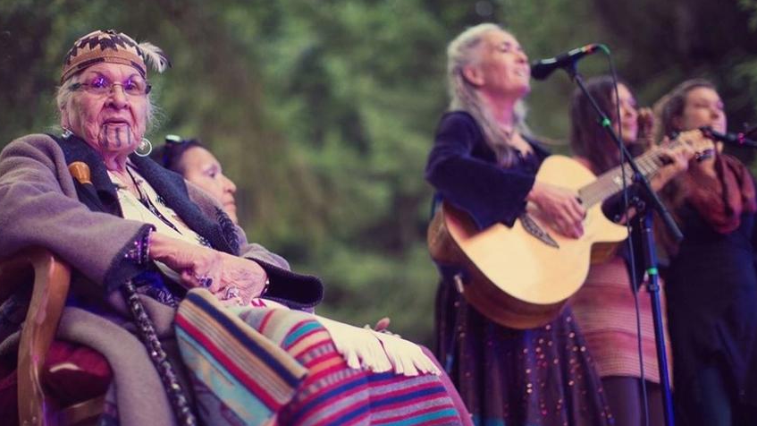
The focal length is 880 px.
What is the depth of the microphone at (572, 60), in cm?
359.4
